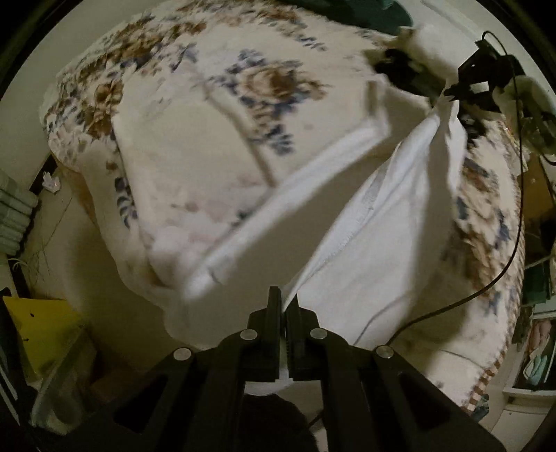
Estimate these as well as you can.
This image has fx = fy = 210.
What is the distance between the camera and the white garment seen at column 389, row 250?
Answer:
20.4 cm
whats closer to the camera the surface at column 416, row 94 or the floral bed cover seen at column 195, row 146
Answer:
the floral bed cover seen at column 195, row 146
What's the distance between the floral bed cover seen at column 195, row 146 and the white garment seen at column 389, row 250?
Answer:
25.0 cm
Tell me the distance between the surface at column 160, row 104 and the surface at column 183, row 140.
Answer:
9.1 cm
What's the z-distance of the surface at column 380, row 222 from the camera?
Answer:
19.9 cm
